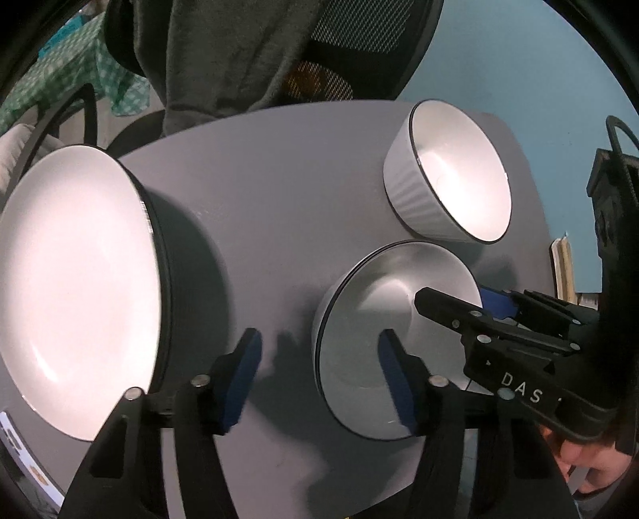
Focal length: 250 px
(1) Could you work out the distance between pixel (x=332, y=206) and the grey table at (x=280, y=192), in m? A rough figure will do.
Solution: Best guess: 0.04 m.
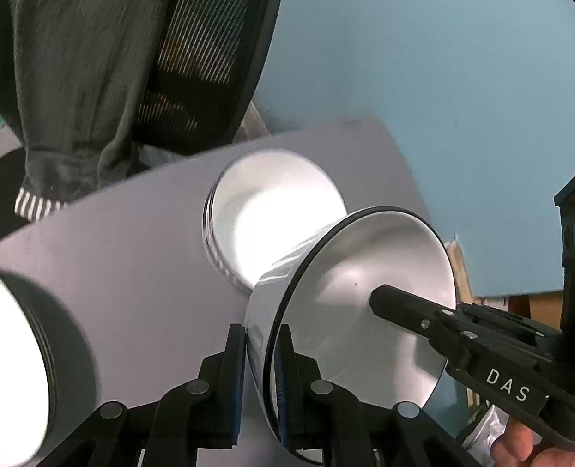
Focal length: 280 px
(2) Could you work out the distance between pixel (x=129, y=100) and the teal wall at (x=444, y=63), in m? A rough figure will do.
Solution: Best guess: 0.40 m.
